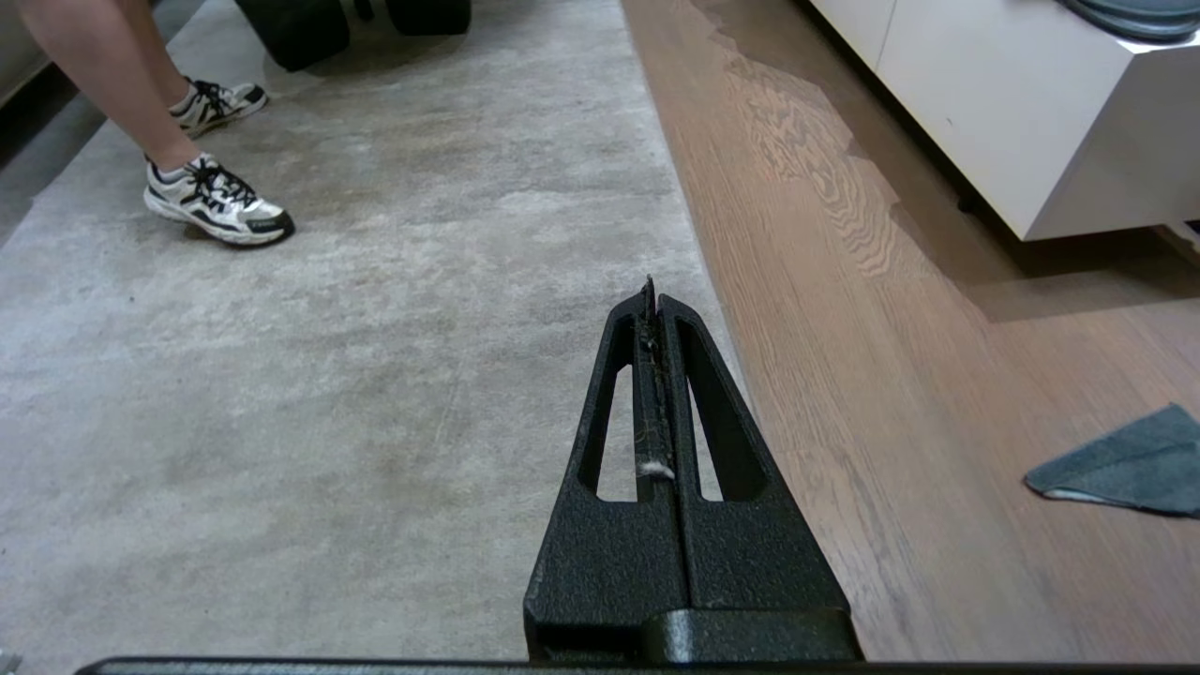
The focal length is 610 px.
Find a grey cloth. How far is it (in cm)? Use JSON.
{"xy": [1135, 470], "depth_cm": 79.0}
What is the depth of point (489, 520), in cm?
81.0
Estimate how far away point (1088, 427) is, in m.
0.842
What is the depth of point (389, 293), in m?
1.100
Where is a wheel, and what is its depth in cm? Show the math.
Location: (302, 45)
Edges: (258, 35), (349, 35)
Apparent size = 349 - 258 = 91 px
Actual size ≈ 24.5 cm
Depth = focal length · actual size / apparent size = 610 · 24.5 / 91 = 164.2 cm
